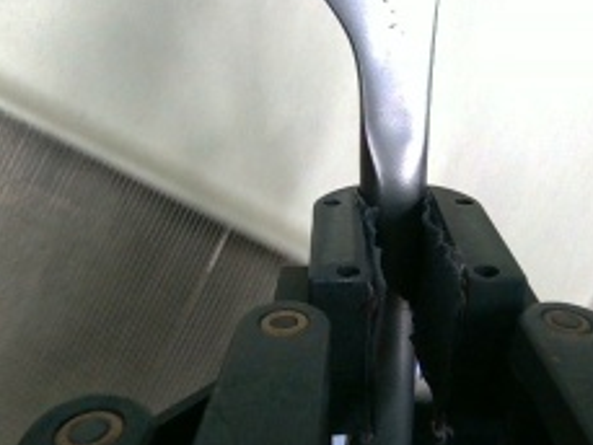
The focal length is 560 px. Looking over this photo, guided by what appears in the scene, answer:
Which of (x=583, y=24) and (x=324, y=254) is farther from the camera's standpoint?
(x=583, y=24)

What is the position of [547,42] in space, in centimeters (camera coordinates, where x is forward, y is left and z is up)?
(18.8, -8.7, 6.3)

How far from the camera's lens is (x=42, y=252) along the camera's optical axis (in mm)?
183

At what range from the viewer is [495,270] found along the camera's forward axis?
7.3 centimetres

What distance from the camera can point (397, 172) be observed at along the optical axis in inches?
3.53

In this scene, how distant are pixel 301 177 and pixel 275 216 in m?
0.016

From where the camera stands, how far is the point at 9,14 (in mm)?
171

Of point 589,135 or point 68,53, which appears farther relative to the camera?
point 589,135

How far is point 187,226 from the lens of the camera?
0.606 feet

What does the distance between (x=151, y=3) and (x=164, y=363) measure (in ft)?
0.376

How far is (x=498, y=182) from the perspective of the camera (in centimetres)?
19.3

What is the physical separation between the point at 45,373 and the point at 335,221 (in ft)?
0.460

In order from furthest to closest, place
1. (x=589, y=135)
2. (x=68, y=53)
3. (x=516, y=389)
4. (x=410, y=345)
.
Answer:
(x=589, y=135)
(x=68, y=53)
(x=410, y=345)
(x=516, y=389)

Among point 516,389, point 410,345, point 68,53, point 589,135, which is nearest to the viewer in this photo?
point 516,389

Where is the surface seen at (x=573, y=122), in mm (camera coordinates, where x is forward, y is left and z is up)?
(193, -99, 36)

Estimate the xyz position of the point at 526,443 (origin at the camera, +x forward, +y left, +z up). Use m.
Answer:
(0.067, -0.028, -0.027)

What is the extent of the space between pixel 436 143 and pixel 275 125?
0.055 meters

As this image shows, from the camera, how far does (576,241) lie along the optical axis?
0.652 feet

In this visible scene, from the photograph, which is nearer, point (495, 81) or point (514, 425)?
point (514, 425)

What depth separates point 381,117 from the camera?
0.087m

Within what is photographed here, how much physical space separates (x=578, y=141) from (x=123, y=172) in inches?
6.16

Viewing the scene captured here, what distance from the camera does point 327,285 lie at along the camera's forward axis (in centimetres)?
7.4

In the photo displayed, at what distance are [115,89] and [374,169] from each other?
0.114 meters
